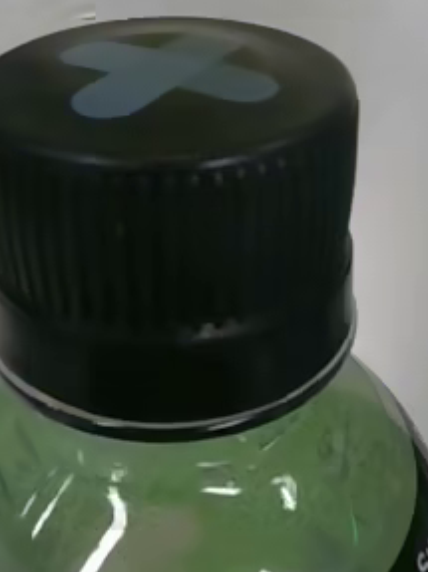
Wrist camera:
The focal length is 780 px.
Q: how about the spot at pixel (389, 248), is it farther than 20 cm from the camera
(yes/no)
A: Yes.
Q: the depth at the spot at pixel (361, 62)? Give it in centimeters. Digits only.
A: 38.7
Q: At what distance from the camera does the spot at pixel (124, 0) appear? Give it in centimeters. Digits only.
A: 37.4
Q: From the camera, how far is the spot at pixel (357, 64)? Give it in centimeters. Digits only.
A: 38.7
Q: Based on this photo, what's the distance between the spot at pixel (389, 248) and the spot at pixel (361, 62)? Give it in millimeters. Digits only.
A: 93
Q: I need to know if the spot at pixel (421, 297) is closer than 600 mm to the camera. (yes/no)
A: Yes.
